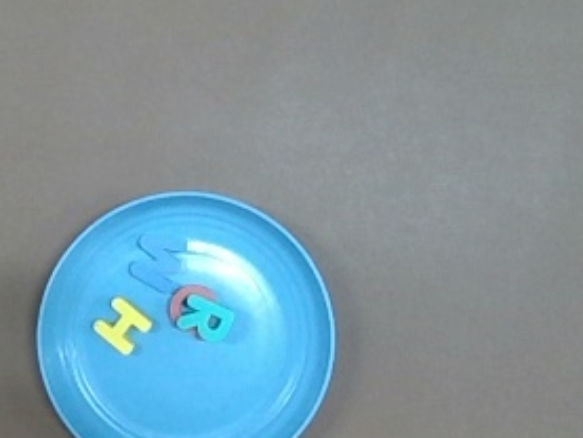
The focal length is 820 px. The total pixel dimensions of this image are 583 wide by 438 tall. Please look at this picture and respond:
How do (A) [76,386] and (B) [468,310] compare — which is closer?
(A) [76,386]

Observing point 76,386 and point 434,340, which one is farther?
point 434,340

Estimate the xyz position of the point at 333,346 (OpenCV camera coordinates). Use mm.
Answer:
(27, 84, 538)

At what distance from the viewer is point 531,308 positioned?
22.65 inches

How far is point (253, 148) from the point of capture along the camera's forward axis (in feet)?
1.833

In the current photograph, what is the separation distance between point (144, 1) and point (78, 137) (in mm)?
99

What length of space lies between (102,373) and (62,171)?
5.54 inches

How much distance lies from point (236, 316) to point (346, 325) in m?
0.075

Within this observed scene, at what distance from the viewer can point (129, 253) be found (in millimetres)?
544

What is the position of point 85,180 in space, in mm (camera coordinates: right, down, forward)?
(-140, -27, 548)

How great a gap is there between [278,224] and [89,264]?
0.130 metres

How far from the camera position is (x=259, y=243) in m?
0.549

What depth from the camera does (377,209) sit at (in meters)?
0.566

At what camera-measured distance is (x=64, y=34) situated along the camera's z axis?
548mm

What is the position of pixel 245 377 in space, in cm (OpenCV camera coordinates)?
(-3.1, 10.8, 55.0)

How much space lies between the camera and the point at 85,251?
0.532 meters

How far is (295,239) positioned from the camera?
56.2 cm

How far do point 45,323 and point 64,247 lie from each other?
55mm

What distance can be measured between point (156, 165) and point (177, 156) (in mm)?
15

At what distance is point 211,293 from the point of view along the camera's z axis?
0.548 meters
